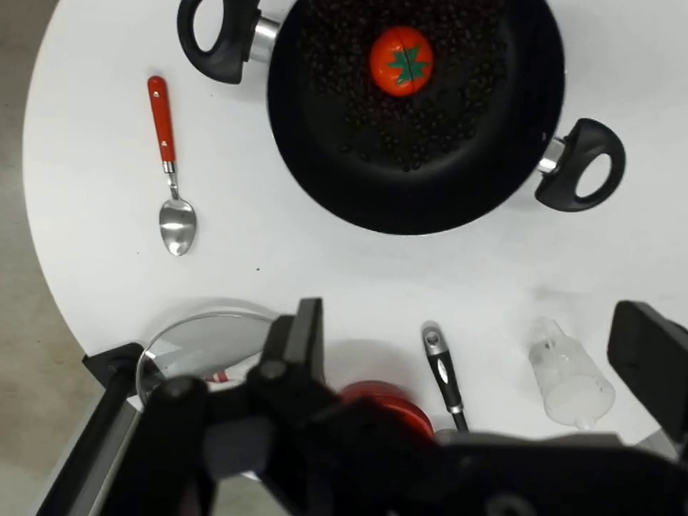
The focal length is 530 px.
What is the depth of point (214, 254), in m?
0.618
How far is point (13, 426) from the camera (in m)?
1.759
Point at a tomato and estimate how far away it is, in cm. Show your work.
Location: (402, 60)
Edge pixels: (369, 61), (433, 61)
Size in the image = 433 - 369 = 64 px
True size ~ 5.7 cm
Depth = focal length * true size / size in the image = 530 * 5.7 / 64 = 47.2 cm
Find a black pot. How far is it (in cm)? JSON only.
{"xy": [409, 204], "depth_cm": 51.7}
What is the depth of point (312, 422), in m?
0.095
